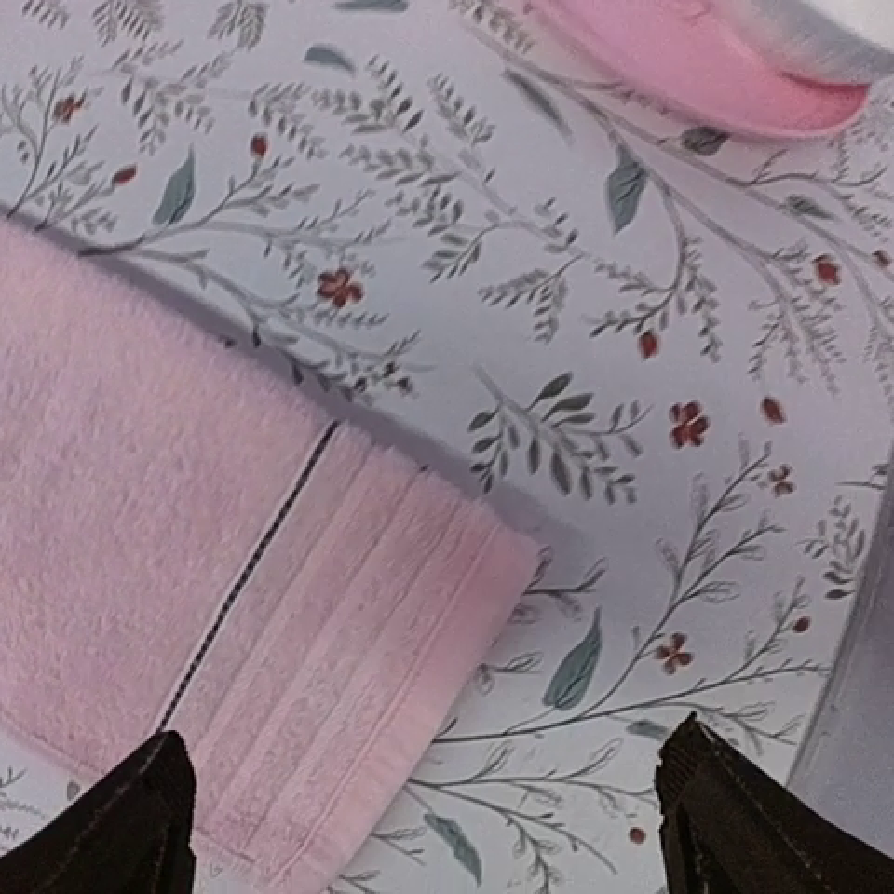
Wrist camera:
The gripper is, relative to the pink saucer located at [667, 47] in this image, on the left.
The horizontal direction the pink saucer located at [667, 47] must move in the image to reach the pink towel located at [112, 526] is left.
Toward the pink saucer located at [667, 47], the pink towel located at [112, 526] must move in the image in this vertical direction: up.
